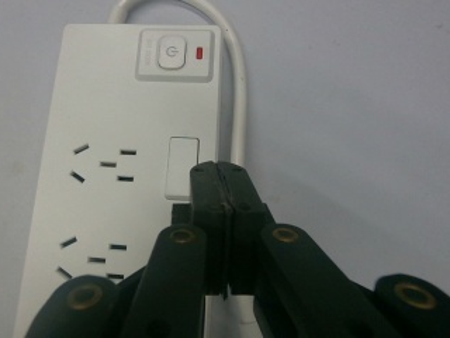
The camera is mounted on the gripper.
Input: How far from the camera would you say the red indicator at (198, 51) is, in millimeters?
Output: around 151 millimeters
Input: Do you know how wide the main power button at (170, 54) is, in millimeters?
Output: around 13 millimeters
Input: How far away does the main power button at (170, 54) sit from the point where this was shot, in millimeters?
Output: around 151 millimeters
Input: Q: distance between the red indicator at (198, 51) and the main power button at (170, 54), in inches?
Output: around 0.6 inches
